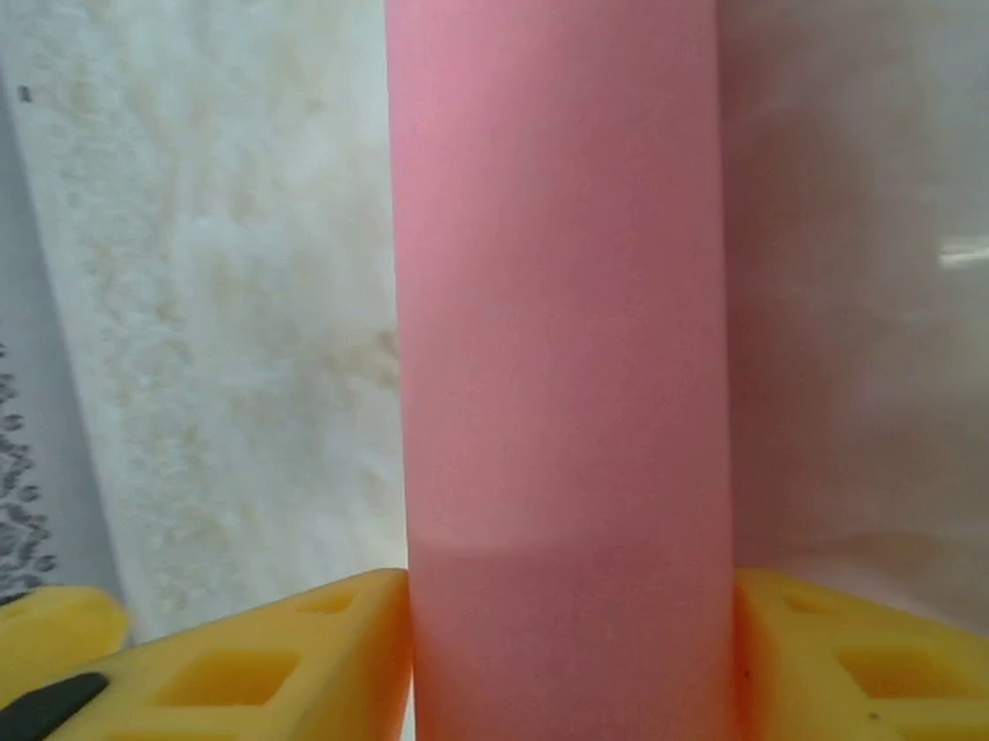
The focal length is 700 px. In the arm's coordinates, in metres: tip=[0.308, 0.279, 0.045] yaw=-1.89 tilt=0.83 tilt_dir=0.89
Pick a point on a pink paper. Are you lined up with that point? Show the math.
Pink paper: at (551, 30)
Going straight down, the gripper lands at: (570, 601)
Offset right in the picture ≈ 0.004 m
Offset up in the picture ≈ 0.071 m
Picture right, in the arm's axes = (cos(yaw), sin(yaw)) = (cos(-1.89), sin(-1.89)) = (-0.314, -0.949)
Picture up, in the arm's axes = (-sin(yaw), cos(yaw)) = (0.949, -0.314)
Move = offset right × picture right + offset up × picture up = 0.004 × (-0.314, -0.949) + 0.071 × (0.949, -0.314) = (0.066, -0.026) m
Goal = tip + move = (0.308, 0.279) + (0.066, -0.026) = (0.374, 0.253) m
Distance to move = √(0.066² + (-0.026)²) = 0.071 m
Lined up (within 0.02 m)? 0.071 ≥ 0.02, so no
